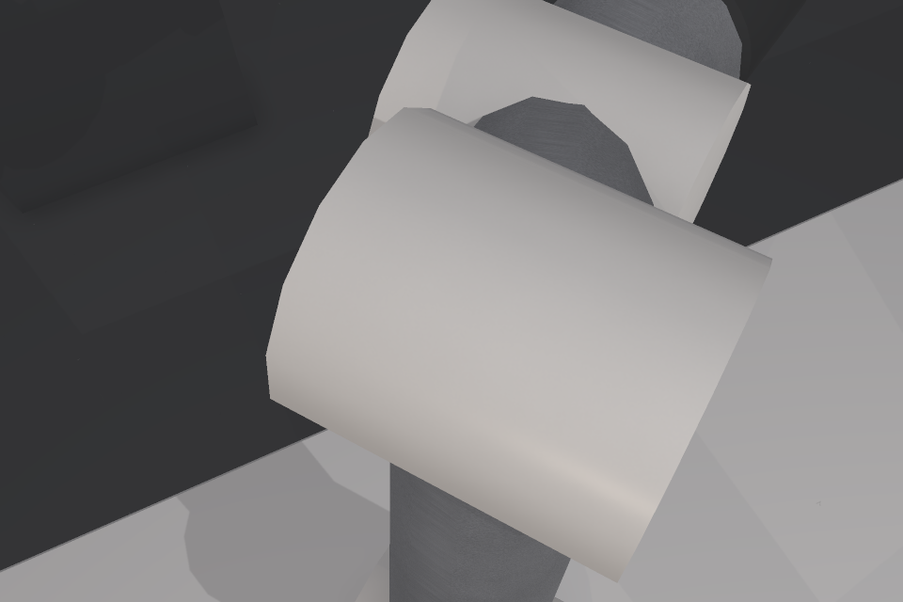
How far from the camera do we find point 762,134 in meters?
1.658

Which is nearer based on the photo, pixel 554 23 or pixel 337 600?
pixel 554 23

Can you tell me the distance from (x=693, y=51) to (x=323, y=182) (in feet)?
4.308

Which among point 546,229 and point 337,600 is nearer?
point 546,229

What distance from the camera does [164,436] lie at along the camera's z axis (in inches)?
57.30

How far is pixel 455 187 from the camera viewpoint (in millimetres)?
249

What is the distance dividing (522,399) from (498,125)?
10.6 cm

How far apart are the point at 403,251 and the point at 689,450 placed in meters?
0.533

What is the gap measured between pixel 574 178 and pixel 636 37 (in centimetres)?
9.9

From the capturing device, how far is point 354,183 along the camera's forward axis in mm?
251

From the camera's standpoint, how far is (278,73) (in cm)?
172.6

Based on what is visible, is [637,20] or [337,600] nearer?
[637,20]

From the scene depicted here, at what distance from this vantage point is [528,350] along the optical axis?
235 mm

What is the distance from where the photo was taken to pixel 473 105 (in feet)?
1.058

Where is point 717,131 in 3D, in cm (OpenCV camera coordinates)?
(7.8, -5.0, 31.0)

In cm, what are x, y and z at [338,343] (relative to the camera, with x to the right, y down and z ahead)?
(-2.7, 1.0, 24.9)

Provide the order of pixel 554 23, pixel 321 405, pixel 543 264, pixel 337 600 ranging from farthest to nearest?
pixel 337 600 > pixel 554 23 > pixel 321 405 > pixel 543 264

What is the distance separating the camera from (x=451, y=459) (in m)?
0.250

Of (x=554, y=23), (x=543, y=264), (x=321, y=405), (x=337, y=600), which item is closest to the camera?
(x=543, y=264)

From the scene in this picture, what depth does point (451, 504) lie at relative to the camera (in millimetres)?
298

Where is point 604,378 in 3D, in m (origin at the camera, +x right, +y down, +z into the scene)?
(0.034, 0.017, 0.231)

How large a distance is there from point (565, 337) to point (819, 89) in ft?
5.263

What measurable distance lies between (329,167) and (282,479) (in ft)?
3.203
